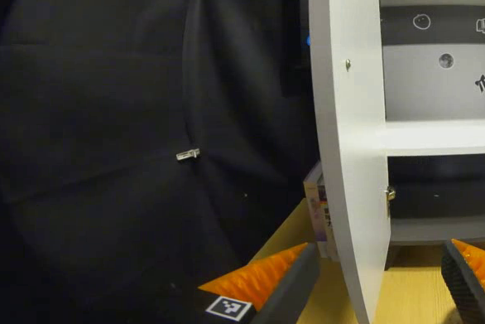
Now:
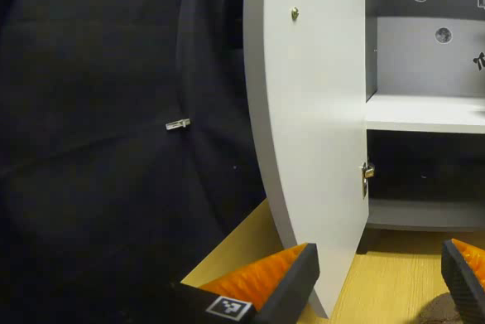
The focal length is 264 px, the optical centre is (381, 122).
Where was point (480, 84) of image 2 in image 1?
[483, 106]
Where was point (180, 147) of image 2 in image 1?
[191, 177]
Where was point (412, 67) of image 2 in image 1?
[418, 93]
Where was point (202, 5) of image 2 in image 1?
[205, 34]
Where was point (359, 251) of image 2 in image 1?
[387, 266]
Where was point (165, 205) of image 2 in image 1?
[179, 233]
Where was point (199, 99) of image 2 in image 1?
[207, 129]
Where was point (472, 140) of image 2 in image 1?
[479, 157]
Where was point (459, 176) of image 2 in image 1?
[470, 192]
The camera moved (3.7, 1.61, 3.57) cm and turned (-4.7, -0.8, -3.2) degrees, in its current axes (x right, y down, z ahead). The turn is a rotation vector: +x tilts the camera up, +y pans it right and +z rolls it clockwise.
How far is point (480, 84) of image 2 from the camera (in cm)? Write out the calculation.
In image 1: (483, 106)
Lens distortion: too large to triangulate
Estimated depth ~ 62.9 cm
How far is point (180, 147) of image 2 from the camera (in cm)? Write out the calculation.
In image 1: (191, 177)
Lens distortion: too large to triangulate
Estimated depth ~ 74.8 cm
